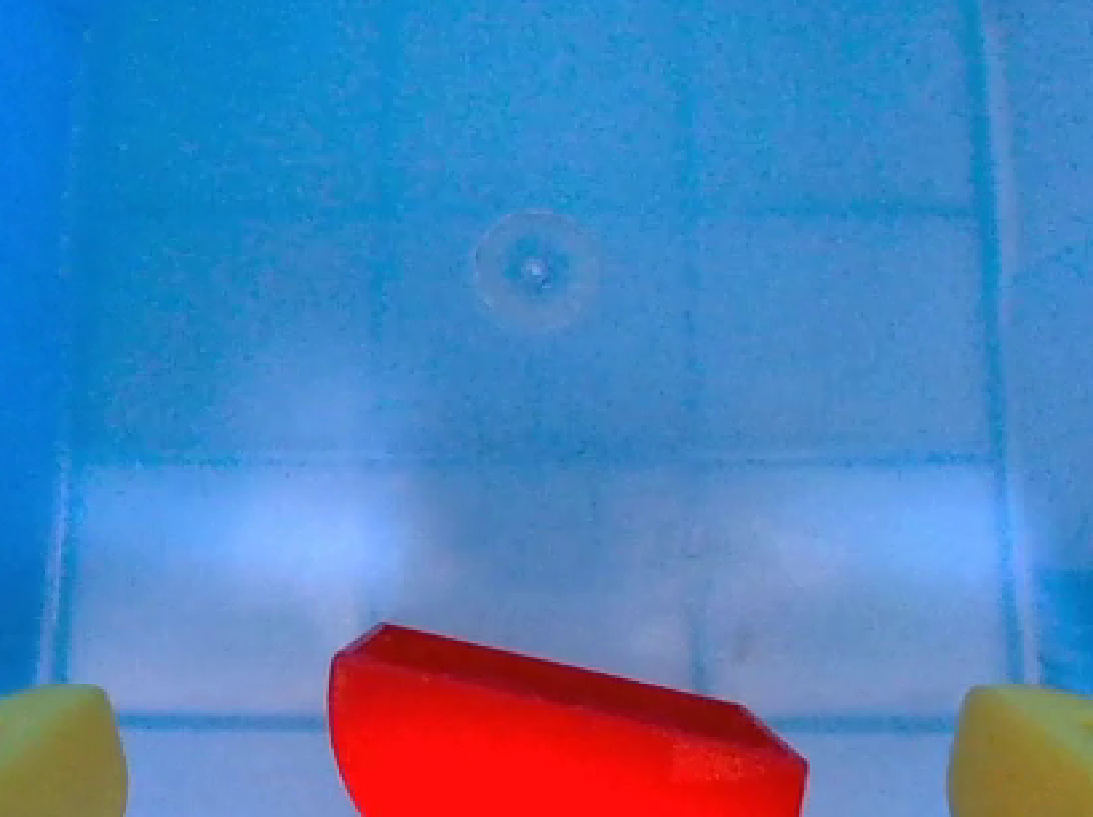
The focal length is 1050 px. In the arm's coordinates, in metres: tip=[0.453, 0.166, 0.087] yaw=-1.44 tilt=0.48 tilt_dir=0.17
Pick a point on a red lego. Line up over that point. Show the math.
Red lego: pixel (565, 786)
Going straight down, the gripper lands at: (536, 581)
Offset right in the image ≈ 0.004 m
Offset up in the image ≈ -0.012 m
Image right, in the arm's axes = (cos(yaw), sin(yaw)) = (cos(-1.44), sin(-1.44)) = (0.130, -0.991)
Image up, in the arm's axes = (-sin(yaw), cos(yaw)) = (0.991, 0.130)
Move = offset right × image right + offset up × image up = 0.004 × (0.130, -0.991) + (-0.012) × (0.991, 0.130) = (-0.011, -0.006) m
New position = tip + move = (0.453, 0.166) + (-0.011, -0.006) = (0.442, 0.160) m
Length of the move = √((-0.011)² + (-0.006)²) = 0.013 m
Already lined up (within 0.02 m)? 0.013 < 0.02, so yes
